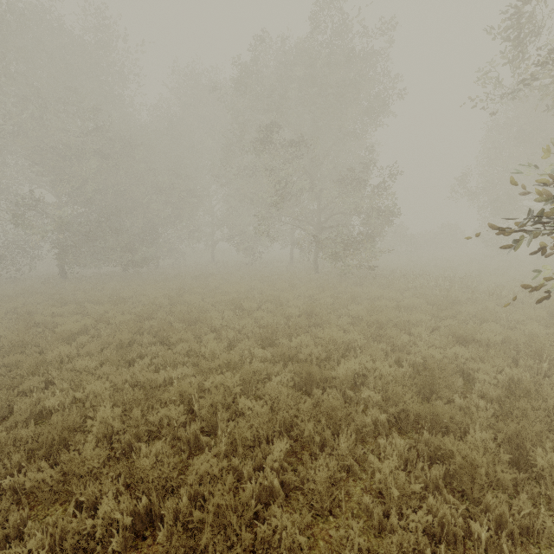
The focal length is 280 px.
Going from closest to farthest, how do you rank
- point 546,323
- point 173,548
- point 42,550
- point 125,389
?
point 173,548 → point 42,550 → point 125,389 → point 546,323

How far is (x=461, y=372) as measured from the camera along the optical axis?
584 centimetres

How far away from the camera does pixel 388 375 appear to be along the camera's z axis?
16.8ft

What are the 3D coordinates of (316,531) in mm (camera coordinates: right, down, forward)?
(425, 2739, 2986)

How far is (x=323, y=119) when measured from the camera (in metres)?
16.5

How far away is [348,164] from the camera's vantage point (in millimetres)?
18891

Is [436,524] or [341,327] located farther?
[341,327]

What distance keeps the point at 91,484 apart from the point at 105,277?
70.5 feet

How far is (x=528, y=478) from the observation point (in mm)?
3486

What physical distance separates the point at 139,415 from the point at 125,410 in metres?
1.00

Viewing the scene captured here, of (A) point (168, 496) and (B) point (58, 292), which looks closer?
(A) point (168, 496)

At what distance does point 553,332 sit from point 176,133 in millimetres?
25361

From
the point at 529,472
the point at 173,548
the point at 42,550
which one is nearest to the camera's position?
the point at 173,548

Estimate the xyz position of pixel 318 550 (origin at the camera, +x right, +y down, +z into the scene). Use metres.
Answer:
(0.42, 2.77, 2.80)

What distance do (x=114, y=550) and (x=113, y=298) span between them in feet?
40.7

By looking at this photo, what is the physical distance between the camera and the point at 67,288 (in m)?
17.3

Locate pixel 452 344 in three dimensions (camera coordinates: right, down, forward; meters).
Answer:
(4.06, 1.58, 6.42)

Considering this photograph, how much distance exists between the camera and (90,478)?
10.8 feet

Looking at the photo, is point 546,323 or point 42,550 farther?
point 546,323

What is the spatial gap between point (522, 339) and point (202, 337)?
27.3ft

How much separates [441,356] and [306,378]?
3.20m

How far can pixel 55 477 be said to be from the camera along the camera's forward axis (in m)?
3.36
